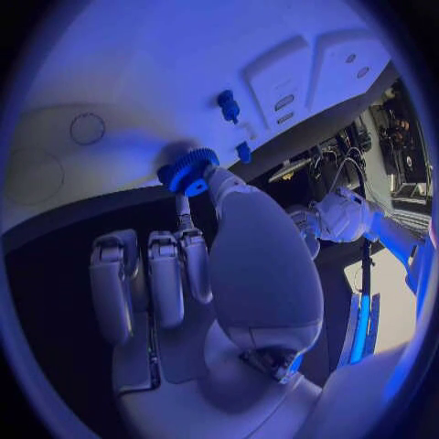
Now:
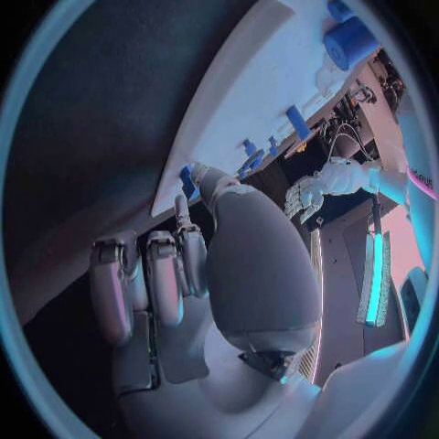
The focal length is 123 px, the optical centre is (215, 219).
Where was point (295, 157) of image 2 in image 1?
[279, 184]
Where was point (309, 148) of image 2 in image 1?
[295, 179]
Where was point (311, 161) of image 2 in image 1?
[295, 192]
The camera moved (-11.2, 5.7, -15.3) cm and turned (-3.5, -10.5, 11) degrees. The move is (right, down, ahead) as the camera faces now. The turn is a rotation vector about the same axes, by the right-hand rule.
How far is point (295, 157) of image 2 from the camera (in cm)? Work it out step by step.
Same point in image 1: (279, 184)
Lens distortion: too large to triangulate
Depth ≈ 197.5 cm
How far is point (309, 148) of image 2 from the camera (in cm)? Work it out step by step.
Same point in image 1: (295, 179)
Lens distortion: too large to triangulate
Depth ≈ 178.5 cm
